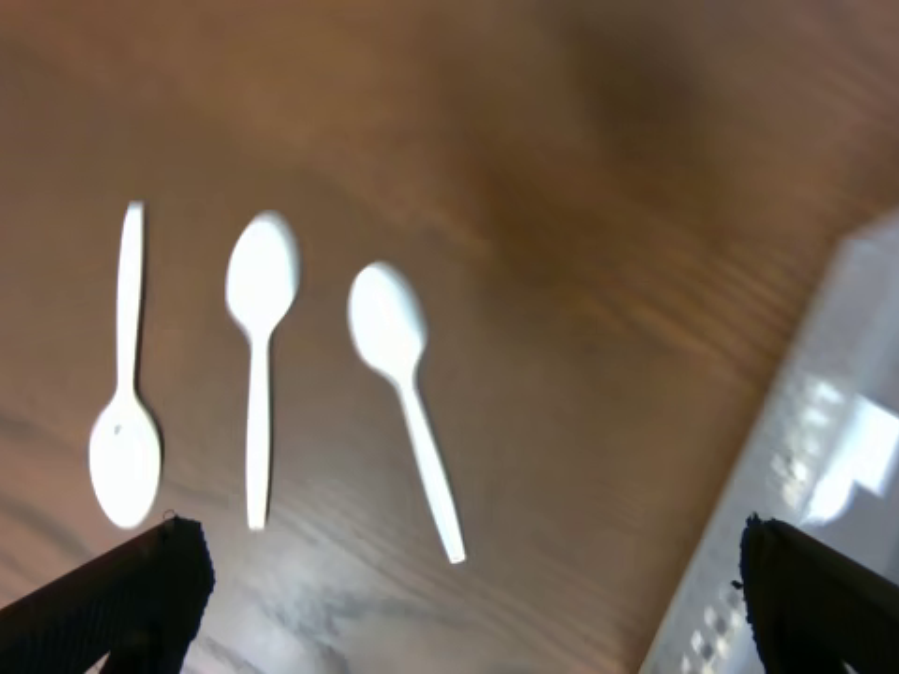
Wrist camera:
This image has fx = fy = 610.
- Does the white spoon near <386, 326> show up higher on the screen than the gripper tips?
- Yes.
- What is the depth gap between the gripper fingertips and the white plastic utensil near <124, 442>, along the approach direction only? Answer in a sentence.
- Along the tool axis, the white plastic utensil near <124, 442> sits beyond the tool tip by 0.197m.
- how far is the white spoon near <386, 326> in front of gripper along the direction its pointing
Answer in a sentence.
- For the fingertips to be even with the white spoon near <386, 326>, the arm must advance 0.236m.
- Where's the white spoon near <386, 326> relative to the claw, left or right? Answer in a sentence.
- To bring the tool in line with the white spoon near <386, 326>, nudge it left.
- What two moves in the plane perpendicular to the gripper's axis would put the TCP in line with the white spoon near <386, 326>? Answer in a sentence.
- To center the white spoon near <386, 326> on the tool axis, the gripper moves 0.046m left and 0.071m down.
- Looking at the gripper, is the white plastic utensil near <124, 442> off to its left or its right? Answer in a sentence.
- To bring the tool in line with the white plastic utensil near <124, 442>, nudge it left.
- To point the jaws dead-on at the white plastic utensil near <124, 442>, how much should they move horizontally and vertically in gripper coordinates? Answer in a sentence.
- The sideways and vertical offset from the gripper's axis to the white plastic utensil near <124, 442> is 0.186m left and 0.122m down.
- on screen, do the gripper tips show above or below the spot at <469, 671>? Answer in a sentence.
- The gripper tips appear above the spot at <469, 671> in the photo.
